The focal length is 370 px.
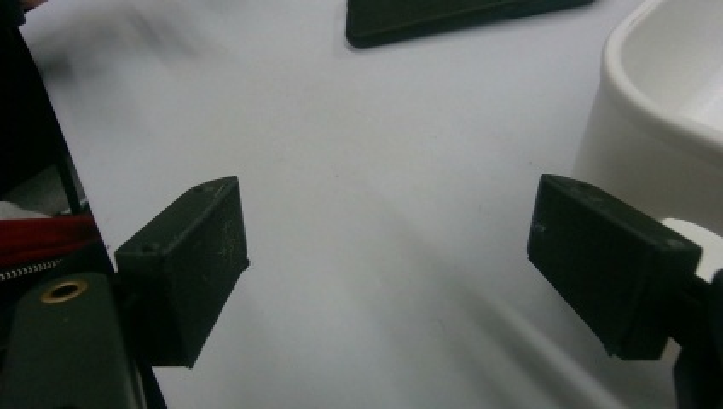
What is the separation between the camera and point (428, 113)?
0.20 metres

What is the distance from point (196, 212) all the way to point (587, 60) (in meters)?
0.21

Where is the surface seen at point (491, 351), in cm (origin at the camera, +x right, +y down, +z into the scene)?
(4.7, 5.3, 13.1)

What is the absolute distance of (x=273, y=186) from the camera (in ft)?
0.65

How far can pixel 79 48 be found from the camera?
1.156ft

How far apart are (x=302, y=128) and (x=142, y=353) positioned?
166 millimetres

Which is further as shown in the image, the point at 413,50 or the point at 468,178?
the point at 413,50

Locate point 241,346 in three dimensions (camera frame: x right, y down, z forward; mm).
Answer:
(-50, 59, 153)

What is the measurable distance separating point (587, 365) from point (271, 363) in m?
0.11

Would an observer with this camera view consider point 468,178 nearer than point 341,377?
No

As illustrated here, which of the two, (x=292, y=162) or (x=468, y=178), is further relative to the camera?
(x=292, y=162)

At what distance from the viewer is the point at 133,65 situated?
0.31 meters

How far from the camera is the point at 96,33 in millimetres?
364

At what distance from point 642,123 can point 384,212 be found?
0.12 m

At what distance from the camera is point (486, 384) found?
0.13 meters

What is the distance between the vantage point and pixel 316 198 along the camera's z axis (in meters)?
0.19

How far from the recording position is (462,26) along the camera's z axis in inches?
9.45

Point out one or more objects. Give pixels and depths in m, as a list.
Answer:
- bin wall (648,154): 0.070 m
